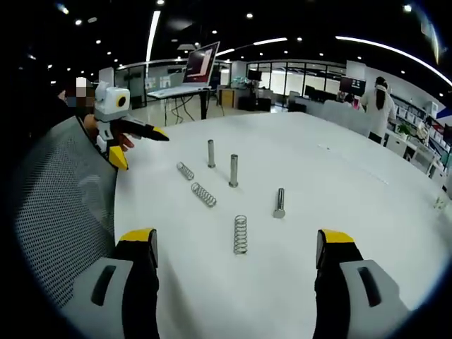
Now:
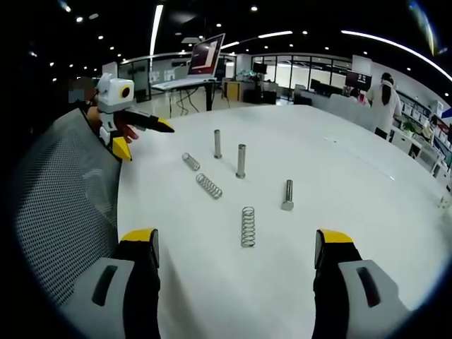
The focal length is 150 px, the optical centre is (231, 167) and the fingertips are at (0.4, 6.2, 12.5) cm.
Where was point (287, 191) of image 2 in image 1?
[278, 199]
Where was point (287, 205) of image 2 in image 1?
[278, 213]
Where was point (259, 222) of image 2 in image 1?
[251, 229]
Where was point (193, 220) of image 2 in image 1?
[188, 228]
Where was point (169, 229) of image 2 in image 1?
[166, 235]
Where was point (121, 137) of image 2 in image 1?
[117, 146]
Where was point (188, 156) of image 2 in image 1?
[183, 165]
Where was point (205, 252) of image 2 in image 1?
[200, 259]
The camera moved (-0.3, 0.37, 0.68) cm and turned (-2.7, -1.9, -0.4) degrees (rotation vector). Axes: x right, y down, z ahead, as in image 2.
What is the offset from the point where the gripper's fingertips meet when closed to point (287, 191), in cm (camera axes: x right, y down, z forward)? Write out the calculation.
In image 1: (278, 199)
Lens distortion: small
Without the rotation = (278, 199) rotated by (2.7, 1.9, 0.4) degrees = (283, 192)
Disparity in x = 283 - 287 = -4 px, too small to triangulate
Estimated depth: about 21.5 cm
Right of the camera: about 8.5 cm
Down from the camera: about 3.7 cm
From the fingertips = (right, down, depth) - fingertips = (8.5, 3.7, 21.5) - (0.4, 6.2, 12.5) = (8.1, -2.5, 9.0) cm
Would the fingertips close on that exact spot? no
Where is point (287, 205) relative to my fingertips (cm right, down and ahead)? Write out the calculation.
In image 1: (278, 213)
Lens distortion: small
Without the rotation = (278, 213) rotated by (2.7, 1.9, 0.4) degrees = (283, 206)
Disparity in x = 283 - 287 = -4 px, too small to triangulate
Estimated depth: about 19.3 cm
Right of the camera: about 7.6 cm
Down from the camera: about 5.2 cm
From the fingertips = (right, down, depth) - fingertips = (7.6, 5.2, 19.3) - (0.4, 6.2, 12.5) = (7.2, -1.0, 6.8) cm
Would the fingertips close on that exact spot? no
